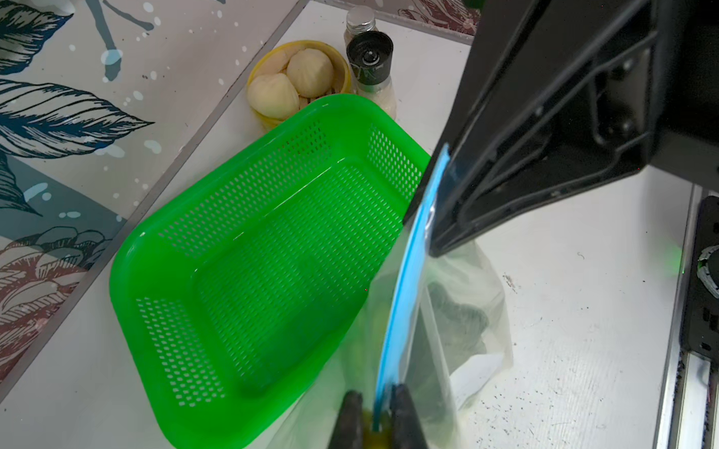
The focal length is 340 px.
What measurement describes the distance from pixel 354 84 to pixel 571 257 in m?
0.38

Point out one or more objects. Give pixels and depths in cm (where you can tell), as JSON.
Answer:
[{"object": "bright green perforated plastic basket", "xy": [178, 228], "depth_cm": 43.9}, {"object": "blue zip strip", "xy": [403, 291]}]

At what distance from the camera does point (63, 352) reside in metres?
0.47

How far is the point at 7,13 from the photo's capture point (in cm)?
37.6

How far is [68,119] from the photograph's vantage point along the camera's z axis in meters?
0.46

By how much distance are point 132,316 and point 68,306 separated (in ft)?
0.75

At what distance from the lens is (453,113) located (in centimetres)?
9.9

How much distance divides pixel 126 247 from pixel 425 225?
1.397ft

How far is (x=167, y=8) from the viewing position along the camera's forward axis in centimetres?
51.9

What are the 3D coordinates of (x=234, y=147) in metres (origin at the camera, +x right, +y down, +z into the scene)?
(-0.206, -0.121, 0.569)

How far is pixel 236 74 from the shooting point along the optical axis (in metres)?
0.66

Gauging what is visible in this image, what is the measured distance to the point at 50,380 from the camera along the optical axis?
463 millimetres

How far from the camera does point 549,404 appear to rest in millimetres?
383

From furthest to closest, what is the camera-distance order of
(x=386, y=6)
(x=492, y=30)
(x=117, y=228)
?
(x=386, y=6)
(x=117, y=228)
(x=492, y=30)

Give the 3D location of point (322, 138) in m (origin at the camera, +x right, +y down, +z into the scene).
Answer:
(-0.052, -0.116, 0.487)

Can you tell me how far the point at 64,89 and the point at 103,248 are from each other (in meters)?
0.23

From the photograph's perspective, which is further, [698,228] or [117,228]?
[117,228]

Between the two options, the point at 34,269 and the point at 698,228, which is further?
the point at 34,269
